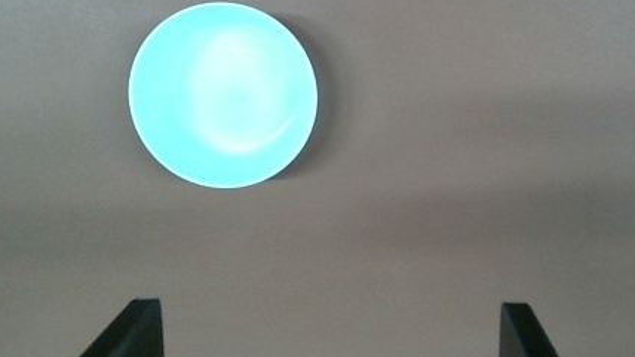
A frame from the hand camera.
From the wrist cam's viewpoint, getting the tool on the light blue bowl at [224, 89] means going up.
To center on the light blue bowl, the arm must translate left.
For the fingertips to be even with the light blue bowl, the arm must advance 0.246 m.
